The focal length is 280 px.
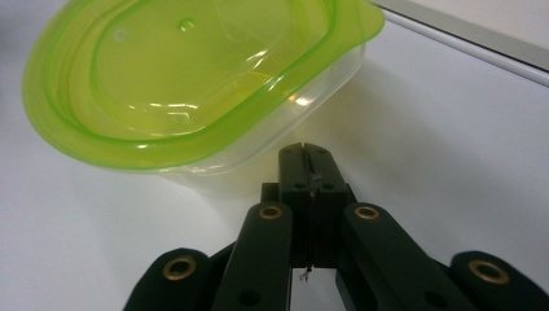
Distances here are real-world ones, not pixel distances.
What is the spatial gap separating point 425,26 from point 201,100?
124mm

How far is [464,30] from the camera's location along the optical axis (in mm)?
133

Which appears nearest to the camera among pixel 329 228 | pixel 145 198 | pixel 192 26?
pixel 329 228

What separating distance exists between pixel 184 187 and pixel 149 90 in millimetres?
72

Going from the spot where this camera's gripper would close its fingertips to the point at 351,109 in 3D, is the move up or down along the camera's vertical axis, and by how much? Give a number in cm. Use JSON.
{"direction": "up", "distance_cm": 2.8}

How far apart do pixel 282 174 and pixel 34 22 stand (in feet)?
0.906

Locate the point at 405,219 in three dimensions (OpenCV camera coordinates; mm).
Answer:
(50, 24, 106)

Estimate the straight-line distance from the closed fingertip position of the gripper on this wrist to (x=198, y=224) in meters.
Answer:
0.047

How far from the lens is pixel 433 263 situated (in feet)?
0.179

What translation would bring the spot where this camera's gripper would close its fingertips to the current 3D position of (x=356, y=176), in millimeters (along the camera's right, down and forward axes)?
(26, 3, 5)

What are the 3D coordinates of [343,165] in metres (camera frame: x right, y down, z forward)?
(0.030, 0.004, 0.121)

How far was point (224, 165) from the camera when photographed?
0.115m

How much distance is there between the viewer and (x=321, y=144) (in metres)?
0.128

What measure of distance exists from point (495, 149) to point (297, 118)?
0.265ft

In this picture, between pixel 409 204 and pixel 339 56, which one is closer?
pixel 409 204

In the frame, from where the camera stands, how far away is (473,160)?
0.112m

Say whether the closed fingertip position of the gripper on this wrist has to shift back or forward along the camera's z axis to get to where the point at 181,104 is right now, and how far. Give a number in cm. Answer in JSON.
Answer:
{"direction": "forward", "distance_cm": 3.6}

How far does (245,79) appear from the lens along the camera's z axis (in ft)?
0.486

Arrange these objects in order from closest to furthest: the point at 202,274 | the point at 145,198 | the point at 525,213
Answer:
the point at 202,274
the point at 525,213
the point at 145,198

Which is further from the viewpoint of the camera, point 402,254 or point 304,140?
point 304,140

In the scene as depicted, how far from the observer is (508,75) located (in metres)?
0.128

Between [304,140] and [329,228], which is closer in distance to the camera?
[329,228]

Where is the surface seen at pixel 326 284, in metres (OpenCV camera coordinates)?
(0.016, 0.040, 0.086)

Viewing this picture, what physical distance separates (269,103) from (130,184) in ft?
0.256

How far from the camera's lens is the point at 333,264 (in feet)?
0.262

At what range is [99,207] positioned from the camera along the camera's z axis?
0.435 ft

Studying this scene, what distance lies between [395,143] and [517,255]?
0.056m
